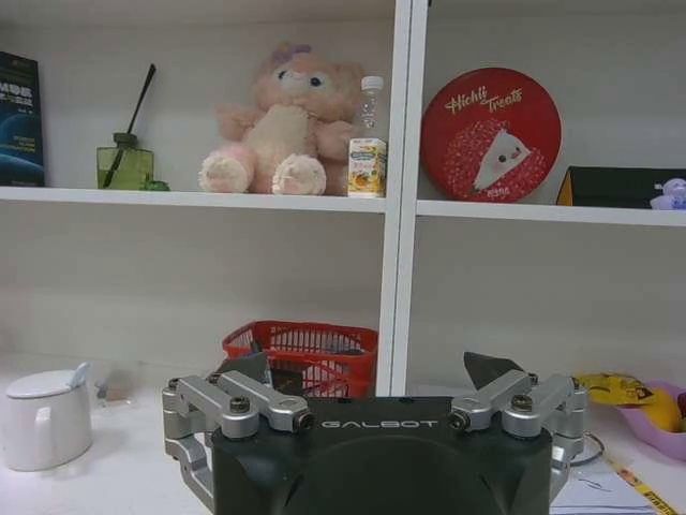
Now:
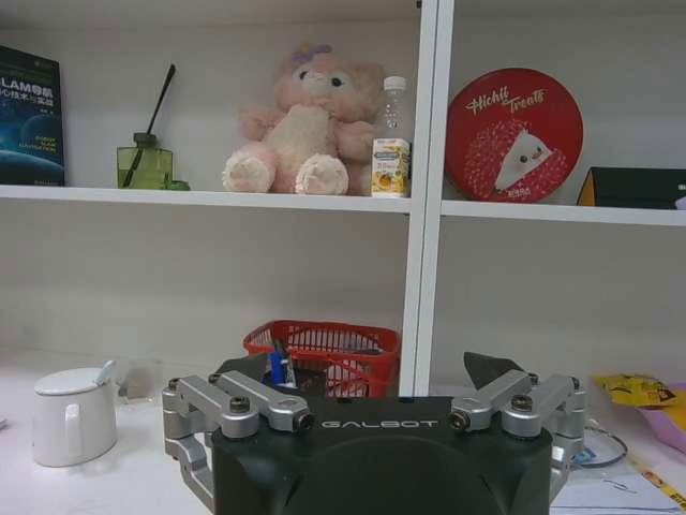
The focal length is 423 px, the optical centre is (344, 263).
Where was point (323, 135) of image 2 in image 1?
[301, 135]
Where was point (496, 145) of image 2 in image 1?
[475, 144]
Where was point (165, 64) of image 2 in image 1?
[145, 64]
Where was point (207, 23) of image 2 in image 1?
[186, 22]
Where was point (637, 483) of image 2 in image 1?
[611, 482]
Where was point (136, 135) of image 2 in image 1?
[116, 135]
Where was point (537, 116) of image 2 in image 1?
[515, 115]
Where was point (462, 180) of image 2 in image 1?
[441, 180]
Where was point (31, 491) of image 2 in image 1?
out of view
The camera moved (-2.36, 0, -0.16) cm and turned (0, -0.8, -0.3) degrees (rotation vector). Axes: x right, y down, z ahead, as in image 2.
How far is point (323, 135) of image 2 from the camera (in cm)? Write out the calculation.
In image 1: (301, 135)
Lens distortion: small
With the camera's turn undone = (301, 135) rotated by (0, 0.8, 0.3) degrees = (308, 135)
Shift in x = 308 − 323 = -15 px
Pixels from centre = 308 − 344 = -36 px
Depth = (focal length × move right − pixels from centre × move ahead) ÷ shift = (423 × (-2.36) − (-36) × (-0.16)) ÷ (-15) = (-998.28 − 5.76) ÷ (-15) = -1004.04 ÷ (-15) = 66.9 cm
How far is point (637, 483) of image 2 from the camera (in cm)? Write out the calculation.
In image 1: (611, 482)
Lens distortion: small
With the camera's turn undone = (611, 482) rotated by (0, 0.8, 0.3) degrees = (618, 485)
Shift in x = 618 − 637 = -19 px
Pixels from centre = 618 − 344 = 274 px
Depth = (focal length × move right − pixels from centre × move ahead) ÷ shift = (423 × (-2.36) − 274 × (-0.16)) ÷ (-19) = (-998.28 − (-43.84)) ÷ (-19) = -954.44 ÷ (-19) = 50.2 cm
